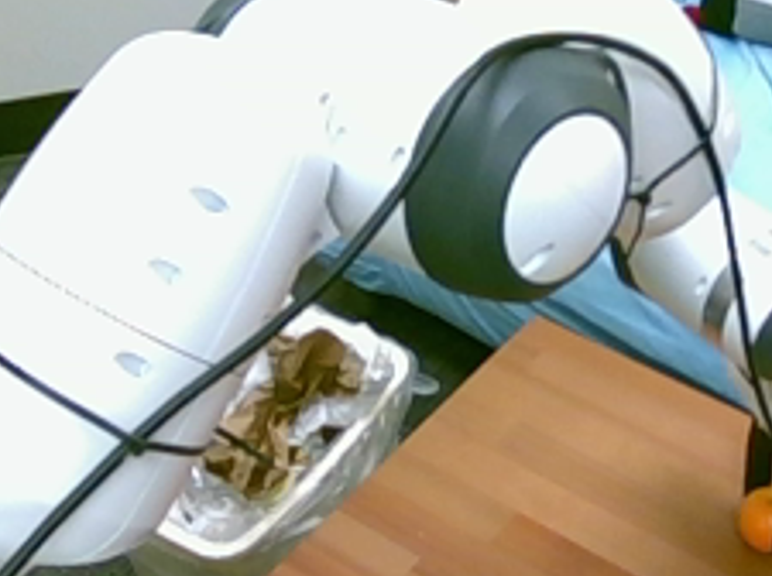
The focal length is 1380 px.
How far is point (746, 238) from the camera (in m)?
0.917
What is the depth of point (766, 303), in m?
0.893
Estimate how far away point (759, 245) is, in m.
0.912
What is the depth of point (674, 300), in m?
0.944
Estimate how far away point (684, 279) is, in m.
0.931
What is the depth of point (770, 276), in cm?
89.7
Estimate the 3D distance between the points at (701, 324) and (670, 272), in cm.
4.1
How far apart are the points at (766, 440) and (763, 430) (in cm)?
1.0
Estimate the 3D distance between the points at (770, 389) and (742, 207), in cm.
40.1
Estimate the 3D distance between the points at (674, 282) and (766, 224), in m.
0.073
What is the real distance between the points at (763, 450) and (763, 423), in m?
0.027
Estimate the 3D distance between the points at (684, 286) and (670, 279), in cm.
1.2
